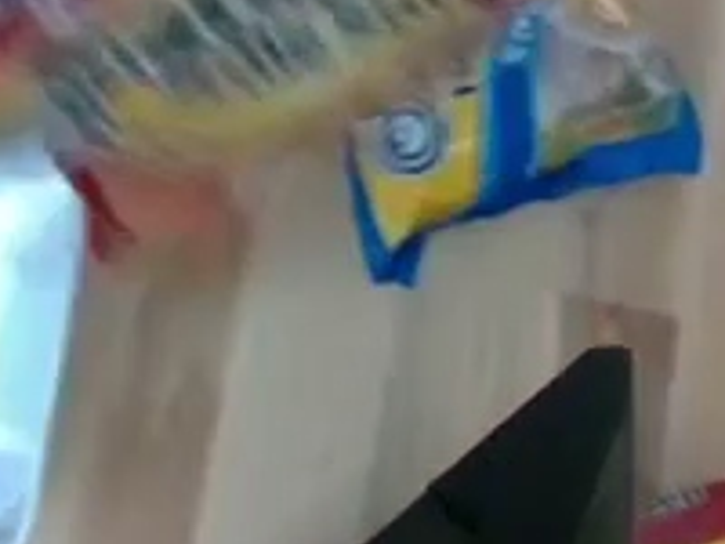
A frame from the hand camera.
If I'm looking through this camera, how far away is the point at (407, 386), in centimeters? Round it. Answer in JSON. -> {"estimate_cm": 35}
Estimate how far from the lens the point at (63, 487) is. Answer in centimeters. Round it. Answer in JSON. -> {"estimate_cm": 34}
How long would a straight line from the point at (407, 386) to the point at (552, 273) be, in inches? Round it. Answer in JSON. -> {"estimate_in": 2}
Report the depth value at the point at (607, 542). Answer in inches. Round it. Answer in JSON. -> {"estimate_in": 3}
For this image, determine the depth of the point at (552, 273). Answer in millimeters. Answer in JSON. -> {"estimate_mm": 357}
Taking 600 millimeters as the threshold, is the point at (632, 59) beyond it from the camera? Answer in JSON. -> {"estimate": false}
